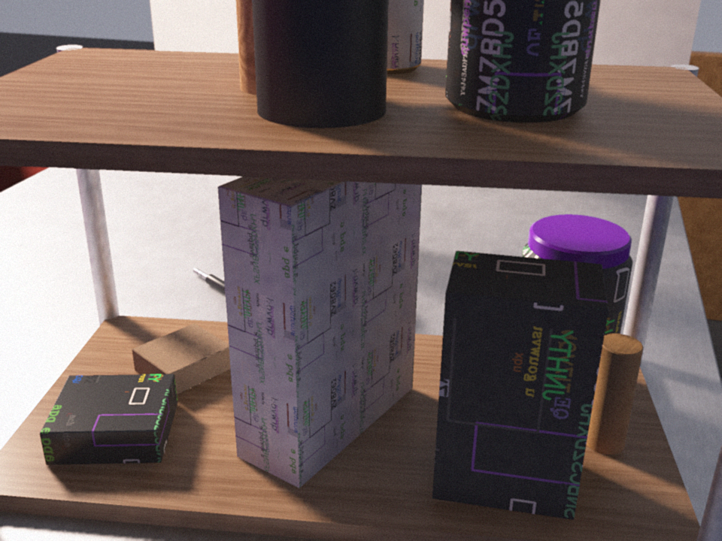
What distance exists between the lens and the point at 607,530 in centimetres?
52.9

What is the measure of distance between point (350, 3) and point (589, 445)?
1.216 feet

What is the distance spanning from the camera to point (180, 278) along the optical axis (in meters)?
0.889

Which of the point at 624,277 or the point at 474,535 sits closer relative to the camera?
the point at 474,535

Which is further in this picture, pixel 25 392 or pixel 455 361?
pixel 25 392

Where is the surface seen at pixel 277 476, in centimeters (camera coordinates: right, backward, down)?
(-5.9, -57.1, 14.7)

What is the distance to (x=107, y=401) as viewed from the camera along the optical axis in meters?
0.603

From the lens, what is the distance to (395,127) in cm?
46.5

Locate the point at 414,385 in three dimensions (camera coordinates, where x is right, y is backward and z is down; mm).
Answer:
(45, -679, 97)

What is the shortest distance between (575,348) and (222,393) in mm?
311

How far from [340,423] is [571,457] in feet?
0.546

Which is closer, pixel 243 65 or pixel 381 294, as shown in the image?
pixel 243 65

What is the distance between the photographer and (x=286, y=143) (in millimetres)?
434

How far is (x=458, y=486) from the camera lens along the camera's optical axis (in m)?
0.544

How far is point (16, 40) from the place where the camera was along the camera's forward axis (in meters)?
5.518

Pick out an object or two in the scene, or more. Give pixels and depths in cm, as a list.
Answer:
- plug [211,280]: 86.3 cm

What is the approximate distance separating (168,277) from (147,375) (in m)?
0.270

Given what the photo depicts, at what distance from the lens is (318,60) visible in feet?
1.458
